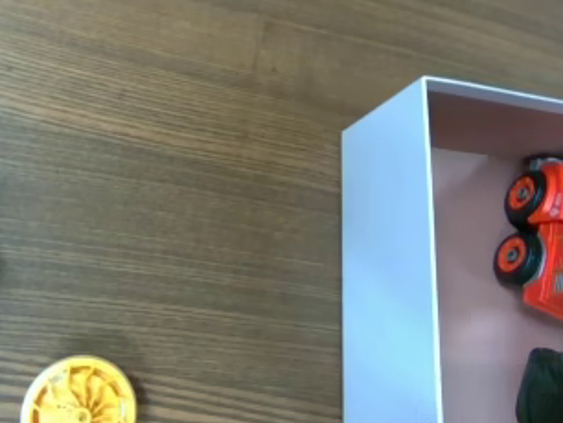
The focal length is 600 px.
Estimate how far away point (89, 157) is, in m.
0.327
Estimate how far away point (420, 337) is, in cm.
27.0
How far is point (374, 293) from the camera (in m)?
0.315
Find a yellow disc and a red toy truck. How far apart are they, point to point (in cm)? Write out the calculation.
Yellow disc: at (78, 416), depth: about 26.9 cm
Red toy truck: at (556, 260), depth: about 34.9 cm
Offset across the image: about 26.6 cm
Depth offset = 34.9 - 26.9 = 8.0 cm
Distance = sqrt(offset across the image^2 + depth offset^2) = sqrt(26.6^2 + 8.0^2) = 27.8 cm
